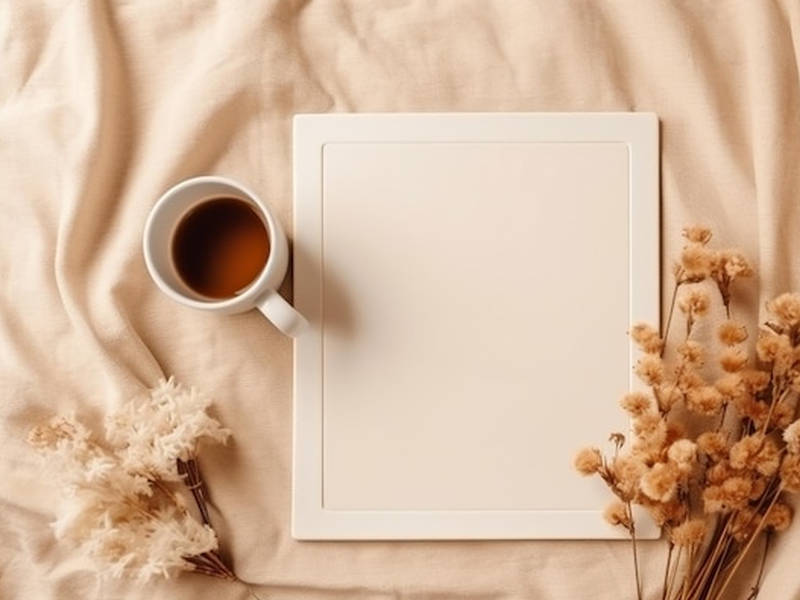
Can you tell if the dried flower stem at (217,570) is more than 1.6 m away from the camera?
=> no
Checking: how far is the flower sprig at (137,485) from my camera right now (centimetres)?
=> 82.1 cm
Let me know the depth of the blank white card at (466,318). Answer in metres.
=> 0.849 m
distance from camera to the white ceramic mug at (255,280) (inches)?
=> 32.1 in
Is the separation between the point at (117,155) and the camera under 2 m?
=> yes
